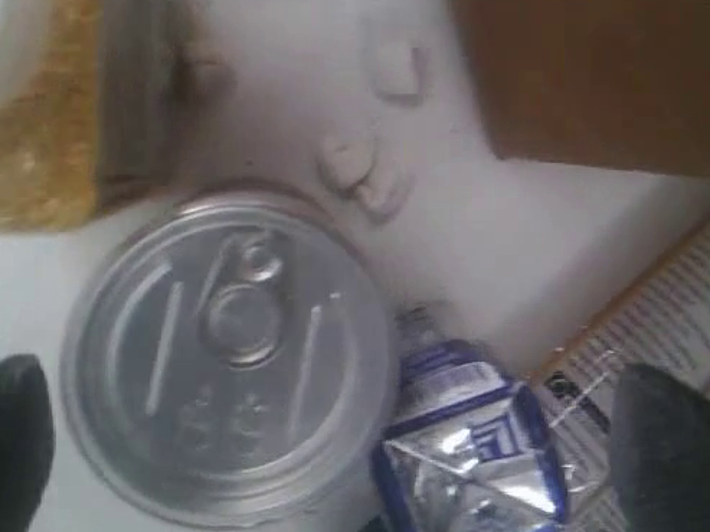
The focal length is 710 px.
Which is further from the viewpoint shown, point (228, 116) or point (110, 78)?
point (228, 116)

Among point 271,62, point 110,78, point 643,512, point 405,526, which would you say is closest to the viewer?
point 643,512

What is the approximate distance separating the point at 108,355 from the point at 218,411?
26 mm

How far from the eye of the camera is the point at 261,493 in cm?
15.8

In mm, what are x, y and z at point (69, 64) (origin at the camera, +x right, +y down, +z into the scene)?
(-55, -39, 134)

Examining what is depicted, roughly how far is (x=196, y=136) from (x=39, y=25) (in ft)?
0.478

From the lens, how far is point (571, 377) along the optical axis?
115mm

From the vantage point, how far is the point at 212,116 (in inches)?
10.42

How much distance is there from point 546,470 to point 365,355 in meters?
0.065

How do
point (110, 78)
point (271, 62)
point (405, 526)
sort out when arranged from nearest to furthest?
point (110, 78) < point (405, 526) < point (271, 62)

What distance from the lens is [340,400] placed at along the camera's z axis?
159 mm

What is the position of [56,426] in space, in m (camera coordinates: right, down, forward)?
(-0.041, 0.022, 0.098)

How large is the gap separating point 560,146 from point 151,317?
0.127 meters

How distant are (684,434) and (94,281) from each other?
11.1 cm

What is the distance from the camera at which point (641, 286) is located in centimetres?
28.0

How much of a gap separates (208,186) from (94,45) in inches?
5.28

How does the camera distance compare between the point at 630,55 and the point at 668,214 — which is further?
the point at 668,214

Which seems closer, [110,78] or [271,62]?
[110,78]

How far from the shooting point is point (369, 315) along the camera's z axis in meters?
0.157

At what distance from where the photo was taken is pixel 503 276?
11.27 inches

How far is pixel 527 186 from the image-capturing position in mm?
282

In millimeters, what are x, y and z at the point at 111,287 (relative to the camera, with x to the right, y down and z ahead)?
(-50, 4, 146)

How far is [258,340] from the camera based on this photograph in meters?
0.154
